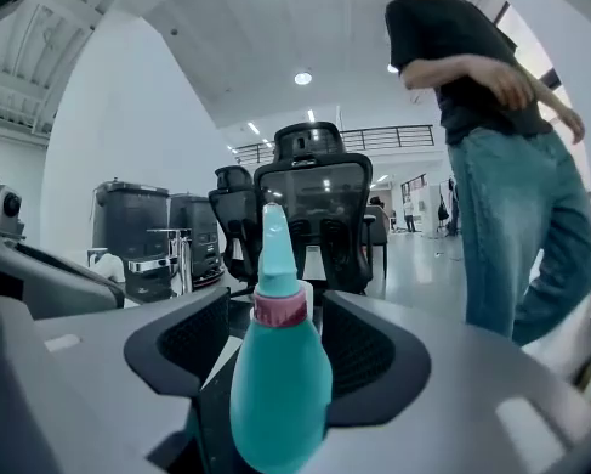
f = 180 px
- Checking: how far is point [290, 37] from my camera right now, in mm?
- Looks like 3021 mm.
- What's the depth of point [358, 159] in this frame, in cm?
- I'd estimate 64.6 cm.
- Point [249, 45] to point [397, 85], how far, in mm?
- About 4750 mm apart.
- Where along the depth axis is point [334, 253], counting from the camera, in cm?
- It's roughly 84.5 cm from the lens.
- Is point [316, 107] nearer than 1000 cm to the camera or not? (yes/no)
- yes
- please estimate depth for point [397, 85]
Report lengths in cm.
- It's roughly 431.2 cm from the lens.
